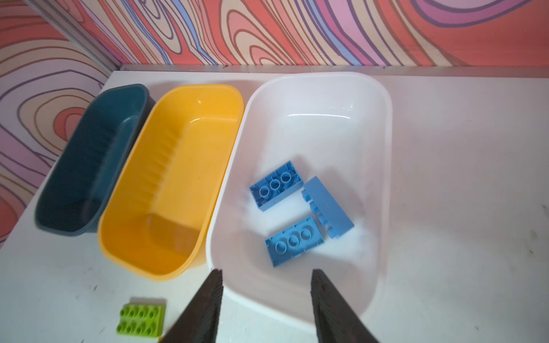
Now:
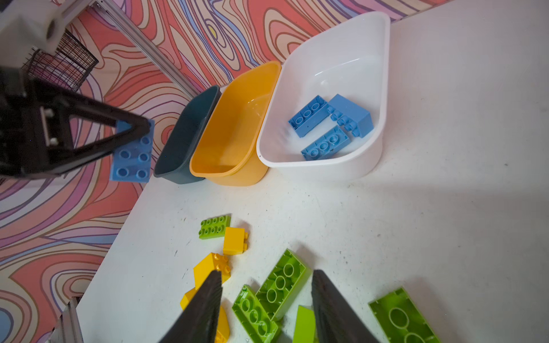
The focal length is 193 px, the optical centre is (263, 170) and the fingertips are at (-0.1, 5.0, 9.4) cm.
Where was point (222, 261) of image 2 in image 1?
out of view
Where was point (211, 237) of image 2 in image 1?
[136, 336]
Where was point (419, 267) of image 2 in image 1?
out of view
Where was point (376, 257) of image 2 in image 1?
out of view
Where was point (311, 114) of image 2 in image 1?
[280, 189]
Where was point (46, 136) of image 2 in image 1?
out of view
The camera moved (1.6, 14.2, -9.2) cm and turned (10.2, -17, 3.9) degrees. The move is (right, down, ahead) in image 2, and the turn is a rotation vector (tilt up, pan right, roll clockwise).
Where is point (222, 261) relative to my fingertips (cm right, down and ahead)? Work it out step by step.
Match in image 1: out of view, so can't triangulate
Depth by eye ≈ 28.7 cm
Right of the camera ≈ -6.1 cm
Down from the camera ≈ 12.7 cm
From the fingertips = (right, down, depth) − fingertips = (-6.1, 12.7, 28.7) − (-0.1, 5.0, 9.4) = (-6.0, 7.7, 19.3) cm
Would closing now pinch that exact spot? no
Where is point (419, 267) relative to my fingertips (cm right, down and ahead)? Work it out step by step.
Match in image 1: out of view, so can't triangulate
Depth by eye ≈ 17.4 cm
Right of the camera ≈ 14.1 cm
Down from the camera ≈ 8.3 cm
From the fingertips = (right, down, depth) − fingertips = (14.1, 8.3, 17.4) − (-0.1, 5.0, 9.4) = (14.2, 3.3, 8.0) cm
Would closing now pinch that exact spot? no
